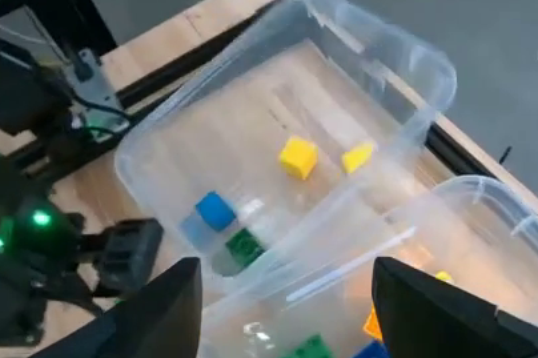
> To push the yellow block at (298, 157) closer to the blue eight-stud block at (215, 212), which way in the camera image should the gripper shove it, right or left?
left
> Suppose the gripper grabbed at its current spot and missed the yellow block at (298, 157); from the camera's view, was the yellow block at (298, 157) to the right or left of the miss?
right
